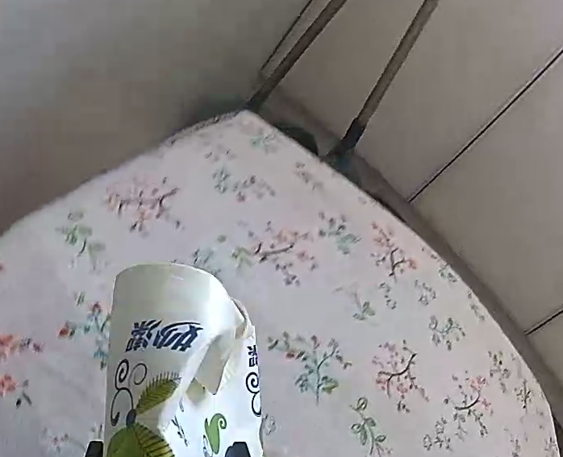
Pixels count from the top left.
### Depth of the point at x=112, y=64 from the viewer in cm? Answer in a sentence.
Seen from the camera, the point at x=112, y=64 lies at a depth of 46.4 centimeters.

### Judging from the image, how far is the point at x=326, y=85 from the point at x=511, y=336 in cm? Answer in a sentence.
distance from the point at x=326, y=85 to the point at x=511, y=336 is roughly 64.2 centimeters

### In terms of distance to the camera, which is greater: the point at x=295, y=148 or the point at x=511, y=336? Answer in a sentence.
Seen from the camera, of the point at x=295, y=148 and the point at x=511, y=336 the further one is the point at x=511, y=336.

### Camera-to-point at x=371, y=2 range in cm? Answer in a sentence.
In camera coordinates, the point at x=371, y=2 has a depth of 81.5 centimeters.

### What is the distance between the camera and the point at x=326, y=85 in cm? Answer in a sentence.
The distance from the camera to the point at x=326, y=85 is 92.0 centimeters.

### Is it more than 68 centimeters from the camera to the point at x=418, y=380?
No.

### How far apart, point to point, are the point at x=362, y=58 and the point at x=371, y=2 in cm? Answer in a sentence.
The Euclidean distance from the point at x=362, y=58 to the point at x=371, y=2 measures 10.8 centimeters.

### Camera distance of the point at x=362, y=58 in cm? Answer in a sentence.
The point at x=362, y=58 sits 87.2 centimeters from the camera.

